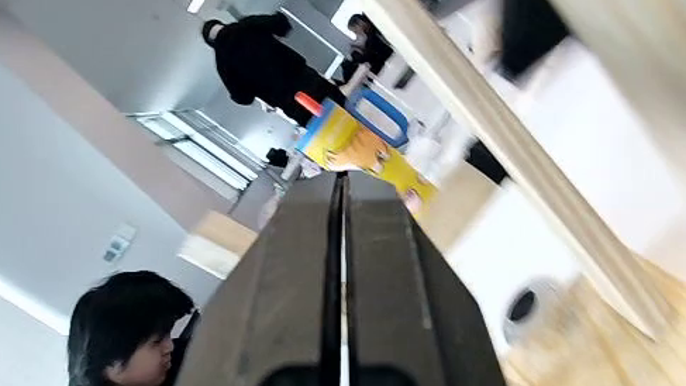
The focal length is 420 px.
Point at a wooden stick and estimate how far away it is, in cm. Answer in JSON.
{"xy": [645, 299], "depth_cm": 20.1}
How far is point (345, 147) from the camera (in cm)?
54.5
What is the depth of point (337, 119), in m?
0.54
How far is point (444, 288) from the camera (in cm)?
6.2
